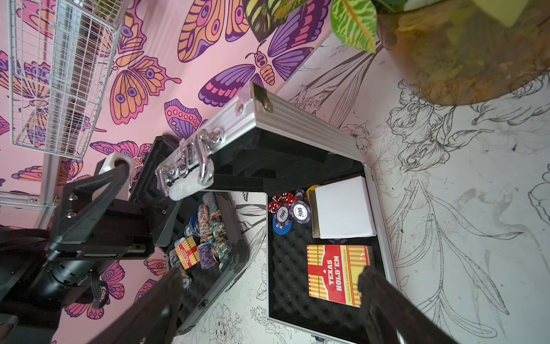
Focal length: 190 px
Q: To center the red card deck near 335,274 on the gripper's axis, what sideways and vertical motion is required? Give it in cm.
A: Right 8.7 cm / down 14.7 cm
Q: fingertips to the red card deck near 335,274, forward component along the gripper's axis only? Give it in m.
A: 0.111 m
